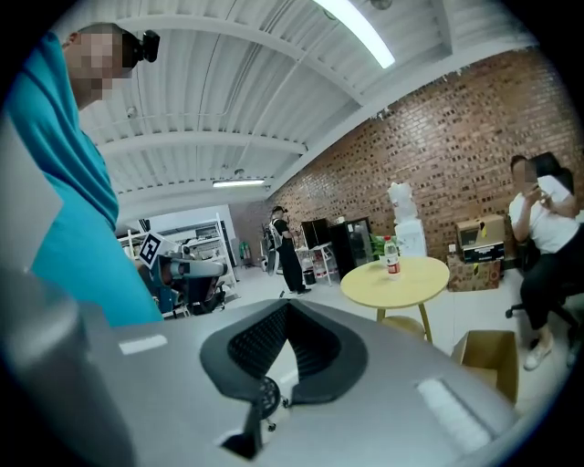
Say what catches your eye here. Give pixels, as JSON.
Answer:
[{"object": "bottle", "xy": [392, 256]}, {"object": "box", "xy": [488, 355]}]

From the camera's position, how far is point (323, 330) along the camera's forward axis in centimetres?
6.6

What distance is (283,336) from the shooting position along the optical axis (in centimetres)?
9.4

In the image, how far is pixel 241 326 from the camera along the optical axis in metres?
0.062

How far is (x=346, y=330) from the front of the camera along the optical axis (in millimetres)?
61

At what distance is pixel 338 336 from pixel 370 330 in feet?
0.057

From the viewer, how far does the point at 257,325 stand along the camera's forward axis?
0.067 m

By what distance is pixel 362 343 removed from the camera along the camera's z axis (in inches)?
1.97

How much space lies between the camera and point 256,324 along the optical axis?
2.64 inches

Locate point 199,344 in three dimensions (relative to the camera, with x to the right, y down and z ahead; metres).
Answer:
(-0.041, 0.052, 0.044)

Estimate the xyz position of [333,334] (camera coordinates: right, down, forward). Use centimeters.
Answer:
(2.2, 5.6, 6.0)

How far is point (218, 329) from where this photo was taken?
0.187 feet
